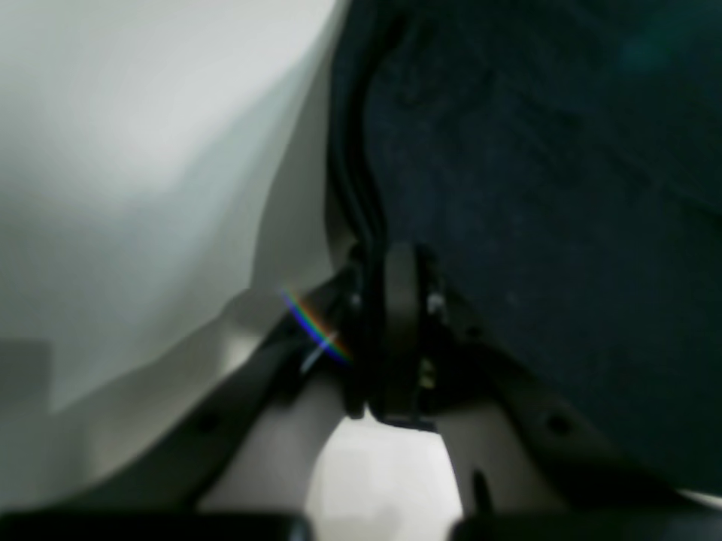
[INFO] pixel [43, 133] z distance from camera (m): 0.144
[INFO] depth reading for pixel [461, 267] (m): 0.145
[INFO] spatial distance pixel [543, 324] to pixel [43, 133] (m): 0.187
